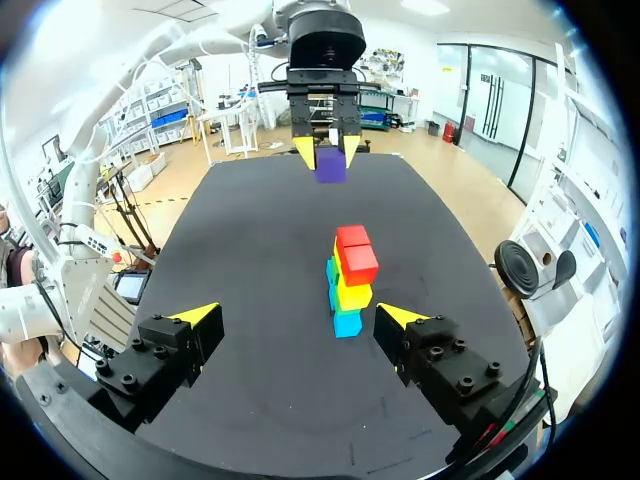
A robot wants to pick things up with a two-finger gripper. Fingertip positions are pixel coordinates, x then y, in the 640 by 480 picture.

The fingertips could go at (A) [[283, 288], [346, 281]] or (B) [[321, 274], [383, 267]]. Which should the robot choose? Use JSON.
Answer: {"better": "B", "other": "finger_hits_object"}

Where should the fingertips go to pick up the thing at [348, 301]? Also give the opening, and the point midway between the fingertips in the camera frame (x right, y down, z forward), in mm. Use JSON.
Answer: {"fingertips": [[327, 286], [375, 253]], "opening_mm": 75, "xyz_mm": [53, 41, 232]}

